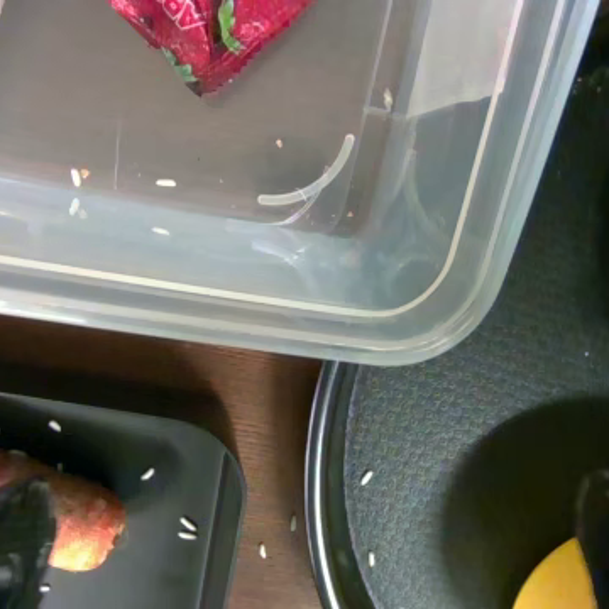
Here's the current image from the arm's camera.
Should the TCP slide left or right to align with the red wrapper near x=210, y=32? Confirmed: left.
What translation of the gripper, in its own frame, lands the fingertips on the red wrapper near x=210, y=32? The gripper should go 3.2 centimetres to the left, 7.3 centimetres up and 11.4 centimetres forward.
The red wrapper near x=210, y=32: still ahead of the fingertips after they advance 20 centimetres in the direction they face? no
